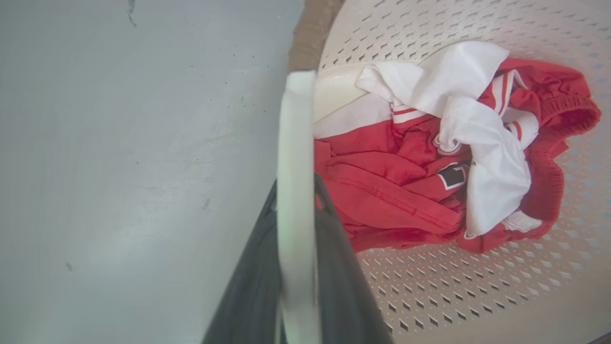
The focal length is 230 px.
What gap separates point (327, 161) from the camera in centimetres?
22.7

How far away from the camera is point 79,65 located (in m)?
0.261

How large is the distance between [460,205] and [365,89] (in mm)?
140

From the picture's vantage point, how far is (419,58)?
0.216 m

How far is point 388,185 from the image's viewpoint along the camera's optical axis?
209 mm

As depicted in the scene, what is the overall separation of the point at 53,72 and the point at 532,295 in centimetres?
55.7

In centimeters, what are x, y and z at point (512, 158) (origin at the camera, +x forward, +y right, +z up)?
(19.8, 18.1, 0.5)

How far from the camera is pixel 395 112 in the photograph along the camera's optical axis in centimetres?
23.0

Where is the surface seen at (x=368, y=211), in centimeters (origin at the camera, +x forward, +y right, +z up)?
(20.9, 5.7, -4.2)

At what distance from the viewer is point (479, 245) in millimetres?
223

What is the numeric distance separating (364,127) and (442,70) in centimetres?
8.3

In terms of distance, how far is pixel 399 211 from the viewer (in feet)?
0.676

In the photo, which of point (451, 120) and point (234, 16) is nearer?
point (451, 120)

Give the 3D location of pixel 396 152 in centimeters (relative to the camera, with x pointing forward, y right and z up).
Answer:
(23.4, 9.1, 1.2)

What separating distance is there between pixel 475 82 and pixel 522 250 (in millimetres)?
180

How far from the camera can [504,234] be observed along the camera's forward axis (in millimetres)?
220

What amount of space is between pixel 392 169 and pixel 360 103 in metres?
0.073

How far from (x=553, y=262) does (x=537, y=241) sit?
0.022m

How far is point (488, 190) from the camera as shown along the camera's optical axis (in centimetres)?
20.1
